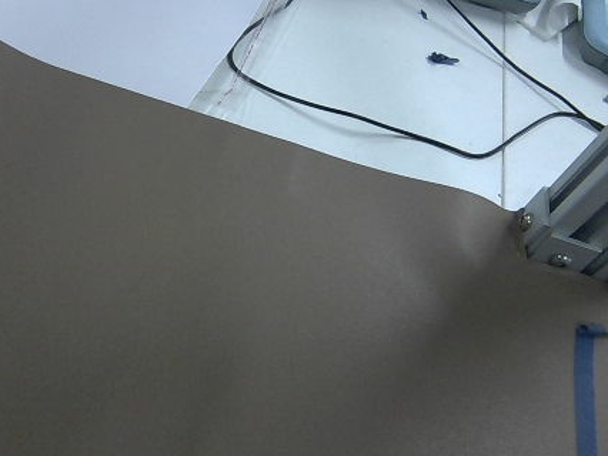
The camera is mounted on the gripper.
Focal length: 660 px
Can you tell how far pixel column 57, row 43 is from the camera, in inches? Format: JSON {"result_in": 19.4}
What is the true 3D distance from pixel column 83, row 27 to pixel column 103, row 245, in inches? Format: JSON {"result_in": 11.1}
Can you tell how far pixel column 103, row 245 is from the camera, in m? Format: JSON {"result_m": 0.296}
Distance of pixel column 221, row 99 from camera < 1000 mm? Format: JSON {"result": true}
